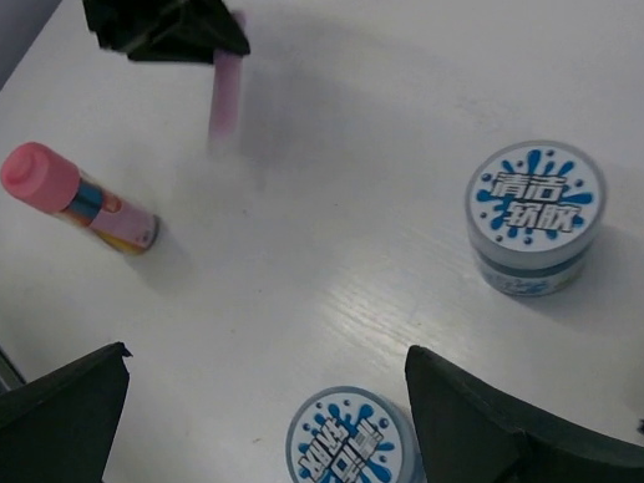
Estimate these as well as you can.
Prompt: How far forward, along the gripper's axis, is the small pink-capped plastic bottle at (x=39, y=177) from the tips of the jaws?
Response: 7.3 in

Prompt: How far must the arm move sideways so the gripper is aligned with the small pink-capped plastic bottle at (x=39, y=177)?
Response: 6.2 in to the left

